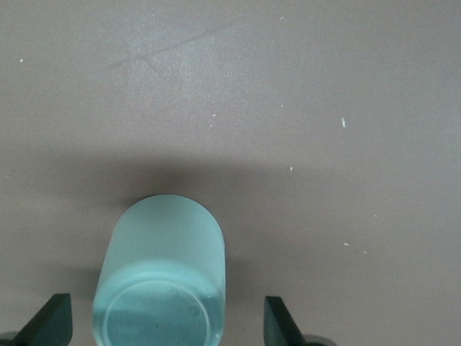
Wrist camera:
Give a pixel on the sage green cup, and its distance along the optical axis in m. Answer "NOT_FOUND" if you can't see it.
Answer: column 161, row 294, 0.129 m
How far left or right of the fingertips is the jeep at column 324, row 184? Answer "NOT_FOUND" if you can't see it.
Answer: NOT_FOUND
